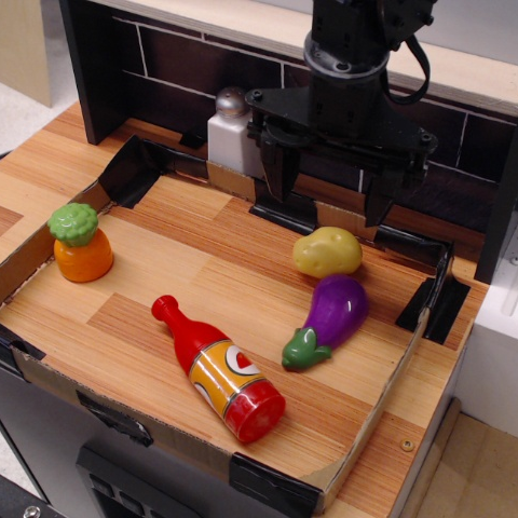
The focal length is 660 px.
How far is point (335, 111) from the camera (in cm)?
32.1
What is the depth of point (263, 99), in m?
0.347
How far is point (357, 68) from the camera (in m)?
0.292
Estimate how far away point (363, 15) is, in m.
0.269
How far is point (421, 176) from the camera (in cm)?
34.6
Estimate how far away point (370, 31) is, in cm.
28.0
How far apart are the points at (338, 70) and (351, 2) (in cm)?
3.3
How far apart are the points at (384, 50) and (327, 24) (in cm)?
3.1
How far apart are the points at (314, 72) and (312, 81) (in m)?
0.013
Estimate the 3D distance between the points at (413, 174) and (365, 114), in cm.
4.7
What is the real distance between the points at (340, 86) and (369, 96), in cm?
1.7
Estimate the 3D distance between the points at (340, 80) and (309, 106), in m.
0.036
